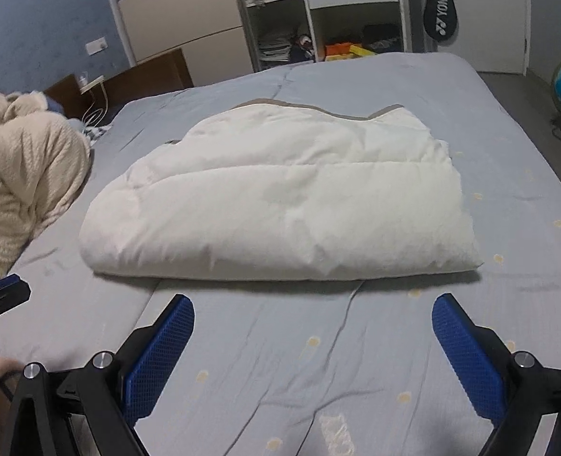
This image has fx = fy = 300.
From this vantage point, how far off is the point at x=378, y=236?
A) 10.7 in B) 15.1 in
A) 10.7 in
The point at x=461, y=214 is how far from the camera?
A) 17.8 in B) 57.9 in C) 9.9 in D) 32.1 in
C) 9.9 in
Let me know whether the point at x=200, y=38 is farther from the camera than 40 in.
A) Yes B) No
A) Yes
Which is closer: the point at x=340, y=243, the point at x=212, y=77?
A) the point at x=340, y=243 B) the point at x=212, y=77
A) the point at x=340, y=243
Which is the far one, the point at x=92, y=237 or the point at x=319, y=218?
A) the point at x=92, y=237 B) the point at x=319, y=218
A) the point at x=92, y=237
